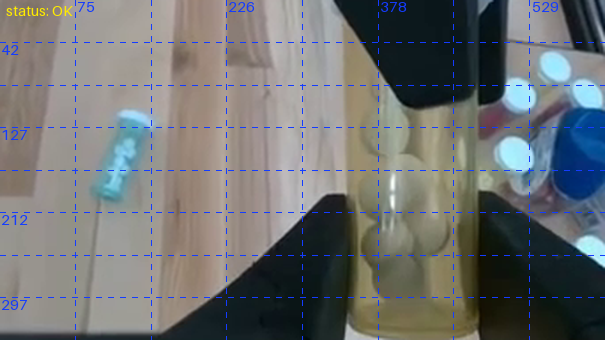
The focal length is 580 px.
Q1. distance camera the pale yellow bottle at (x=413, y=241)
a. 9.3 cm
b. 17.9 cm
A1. a.

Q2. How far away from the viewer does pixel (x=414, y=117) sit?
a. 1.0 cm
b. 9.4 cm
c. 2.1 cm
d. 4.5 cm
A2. b.

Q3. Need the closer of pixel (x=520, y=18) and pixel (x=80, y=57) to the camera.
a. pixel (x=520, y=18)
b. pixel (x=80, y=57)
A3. b.

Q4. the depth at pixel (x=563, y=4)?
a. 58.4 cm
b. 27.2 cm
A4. a.

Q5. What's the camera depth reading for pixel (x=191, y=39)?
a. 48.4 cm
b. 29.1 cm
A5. a.

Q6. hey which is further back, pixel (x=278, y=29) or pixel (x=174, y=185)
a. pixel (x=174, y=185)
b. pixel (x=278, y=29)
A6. b.

